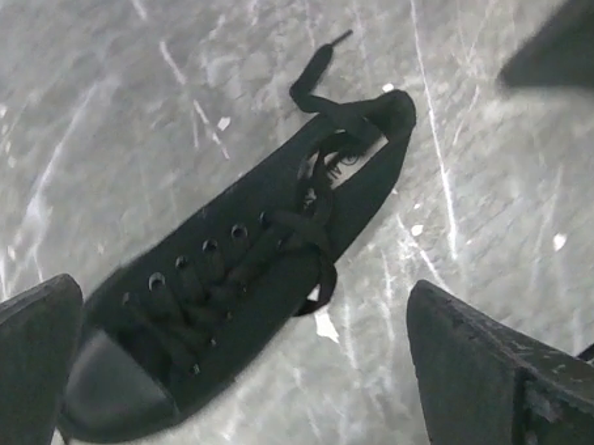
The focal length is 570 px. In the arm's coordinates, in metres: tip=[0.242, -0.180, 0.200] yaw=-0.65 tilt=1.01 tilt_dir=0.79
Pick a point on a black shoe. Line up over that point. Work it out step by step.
Black shoe: pixel (187, 312)
Spot straight below the gripper: (193, 282)
Error right in the picture ≈ -0.002 m
Error up in the picture ≈ -0.015 m
Picture right, in the arm's axes = (cos(yaw), sin(yaw)) = (cos(-0.65), sin(-0.65)) = (0.796, -0.605)
Picture up, in the arm's axes = (-sin(yaw), cos(yaw)) = (0.605, 0.796)
Move = error right * picture right + error up * picture up = -0.002 * (0.796, -0.605) + (-0.015) * (0.605, 0.796) = (-0.011, -0.011) m
Goal = tip + move = (0.242, -0.180) + (-0.011, -0.011) = (0.231, -0.191) m
Length of the move = sqrt((-0.011)^2 + (-0.011)^2) = 0.016 m
Lined up already (within 0.02 m)? 0.016 < 0.02, so yes
